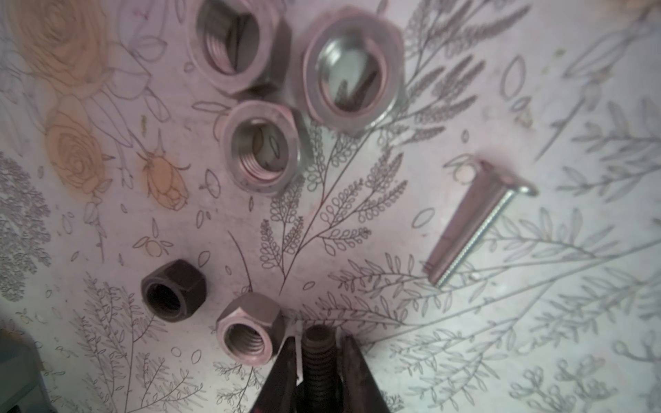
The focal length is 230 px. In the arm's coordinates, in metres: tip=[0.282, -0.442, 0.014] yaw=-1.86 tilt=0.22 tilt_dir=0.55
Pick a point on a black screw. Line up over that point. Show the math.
Black screw: pixel (318, 357)
Spot straight below the gripper: (323, 344)
Offset right in the picture ≈ 0.001 m
Offset up in the picture ≈ 0.011 m (as if seen from straight overhead; perspective puts the point's pixel below the landing spot)
Picture right, in the arm's axes = (cos(yaw), sin(yaw)) = (cos(-1.86), sin(-1.86)) = (-0.285, -0.958)
Picture up, in the arm's axes = (-sin(yaw), cos(yaw)) = (0.958, -0.285)
Move = offset right × picture right + offset up × picture up = 0.001 × (-0.285, -0.958) + 0.011 × (0.958, -0.285) = (0.010, -0.004) m
Goal = tip + move = (0.282, -0.442) + (0.010, -0.004) = (0.292, -0.446) m
Length of the move = √(0.010² + (-0.004)²) = 0.011 m
Already lined up (within 0.02 m)? 0.011 < 0.02, so yes
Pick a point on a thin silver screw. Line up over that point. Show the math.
Thin silver screw: pixel (475, 229)
Spot straight below the gripper: (323, 344)
Offset right in the picture ≈ 0.047 m
Offset up in the picture ≈ 0.052 m
Picture right, in the arm's axes = (cos(yaw), sin(yaw)) = (cos(-1.86), sin(-1.86)) = (-0.285, -0.958)
Picture up, in the arm's axes = (-sin(yaw), cos(yaw)) = (0.958, -0.285)
Move = offset right × picture right + offset up × picture up = 0.047 × (-0.285, -0.958) + 0.052 × (0.958, -0.285) = (0.036, -0.060) m
Goal = tip + move = (0.282, -0.442) + (0.036, -0.060) = (0.318, -0.502) m
Length of the move = √(0.036² + (-0.060)²) = 0.070 m
Already lined up (within 0.02 m)? 0.070 ≥ 0.02, so no
